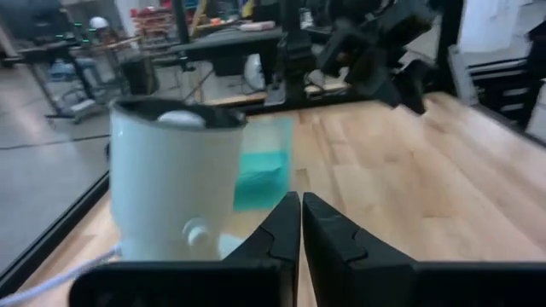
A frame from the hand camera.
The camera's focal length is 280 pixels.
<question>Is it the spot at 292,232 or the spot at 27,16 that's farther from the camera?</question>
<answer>spot at 27,16</answer>
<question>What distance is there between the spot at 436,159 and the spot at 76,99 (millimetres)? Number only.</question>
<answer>4004</answer>
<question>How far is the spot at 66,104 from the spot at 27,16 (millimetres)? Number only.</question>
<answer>962</answer>
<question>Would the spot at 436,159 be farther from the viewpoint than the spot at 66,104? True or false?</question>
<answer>False.</answer>
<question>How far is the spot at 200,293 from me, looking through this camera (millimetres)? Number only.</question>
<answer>35</answer>
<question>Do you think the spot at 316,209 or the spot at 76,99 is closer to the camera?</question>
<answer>spot at 316,209</answer>
